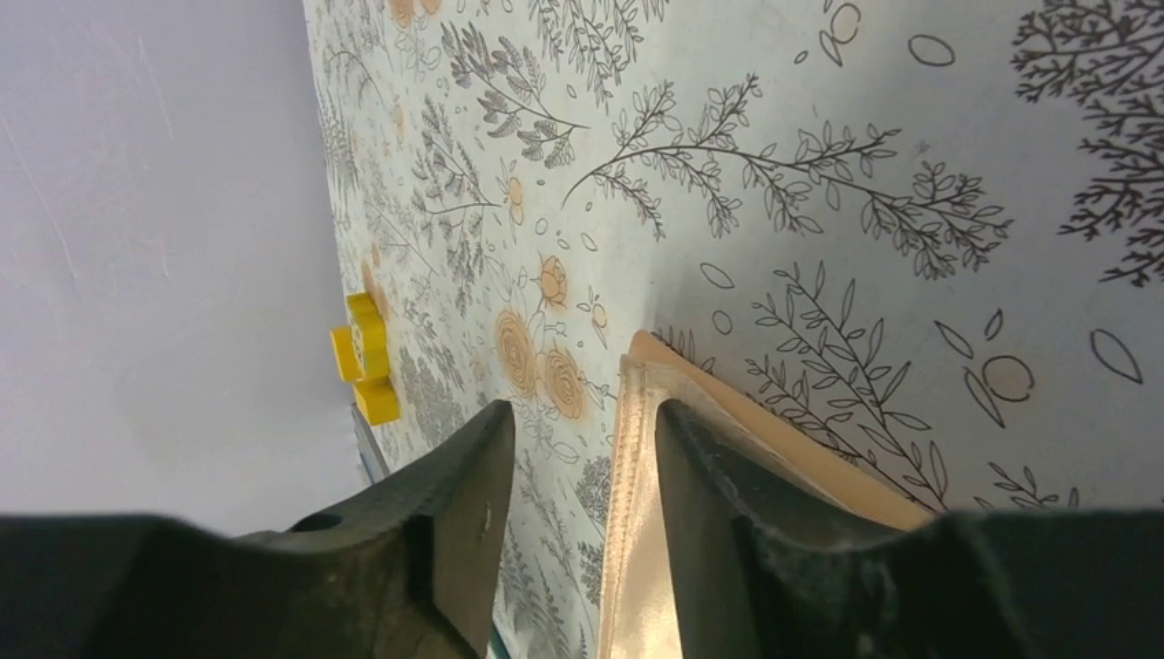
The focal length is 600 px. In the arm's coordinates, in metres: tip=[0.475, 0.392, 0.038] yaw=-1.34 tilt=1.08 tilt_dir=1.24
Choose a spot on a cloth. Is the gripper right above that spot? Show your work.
Cloth: at (831, 186)
Where the gripper would land: (655, 386)
Offset right in the image ≈ 0.041 m
Offset up in the image ≈ 0.057 m
Image right, in the arm's axes = (cos(yaw), sin(yaw)) = (cos(-1.34), sin(-1.34)) = (0.229, -0.973)
Image up, in the arm's axes = (-sin(yaw), cos(yaw)) = (0.973, 0.229)
Move = offset right × image right + offset up × image up = 0.041 × (0.229, -0.973) + 0.057 × (0.973, 0.229) = (0.065, -0.027) m
Goal = tip + move = (0.475, 0.392) + (0.065, -0.027) = (0.540, 0.365) m
Length of the move = √(0.065² + (-0.027)²) = 0.070 m
Lined up (within 0.02 m)? 0.070 ≥ 0.02, so no
